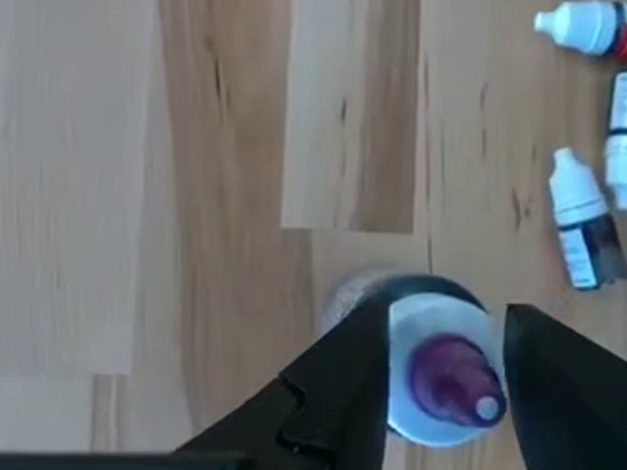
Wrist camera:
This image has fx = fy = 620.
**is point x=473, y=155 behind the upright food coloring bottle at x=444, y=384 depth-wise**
yes

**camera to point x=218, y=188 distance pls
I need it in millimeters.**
202 millimeters

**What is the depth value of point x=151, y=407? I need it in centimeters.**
19.9 centimeters

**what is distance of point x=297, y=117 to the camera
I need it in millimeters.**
204 millimeters

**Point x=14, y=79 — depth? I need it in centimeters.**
20.1 centimeters

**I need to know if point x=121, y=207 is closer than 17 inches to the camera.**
yes

